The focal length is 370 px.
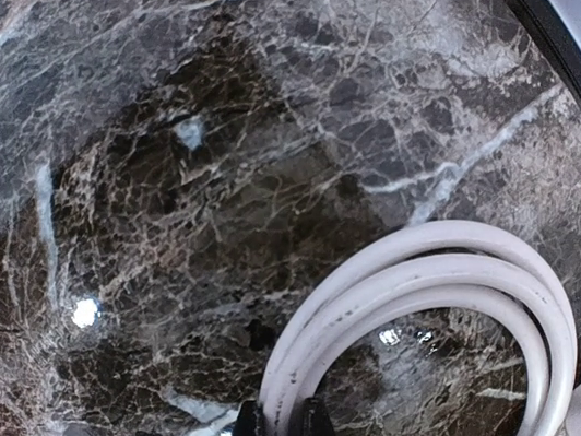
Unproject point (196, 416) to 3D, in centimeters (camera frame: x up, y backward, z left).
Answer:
(-5.8, -9.6, 2.7)

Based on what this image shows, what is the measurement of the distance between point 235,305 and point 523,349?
0.09 meters

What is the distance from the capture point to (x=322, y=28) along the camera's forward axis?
0.294 ft

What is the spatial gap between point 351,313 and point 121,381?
0.07m

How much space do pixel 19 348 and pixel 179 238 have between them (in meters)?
0.07

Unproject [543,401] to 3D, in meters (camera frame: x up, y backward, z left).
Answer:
(-0.059, -0.092, -0.082)

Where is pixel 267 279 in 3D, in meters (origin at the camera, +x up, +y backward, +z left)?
(-0.015, -0.094, 0.006)

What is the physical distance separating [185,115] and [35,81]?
5.0 cm

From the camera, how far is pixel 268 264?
0.09 meters

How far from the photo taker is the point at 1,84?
0.09 metres

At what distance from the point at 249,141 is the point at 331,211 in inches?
1.05

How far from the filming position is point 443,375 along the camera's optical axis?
0.320 feet

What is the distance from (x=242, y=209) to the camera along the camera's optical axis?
0.09m

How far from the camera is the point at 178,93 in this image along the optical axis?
0.09 metres

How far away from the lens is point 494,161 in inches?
3.69

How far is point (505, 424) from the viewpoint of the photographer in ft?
0.33

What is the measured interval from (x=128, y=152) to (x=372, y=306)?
73 mm

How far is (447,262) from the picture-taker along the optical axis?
88 mm
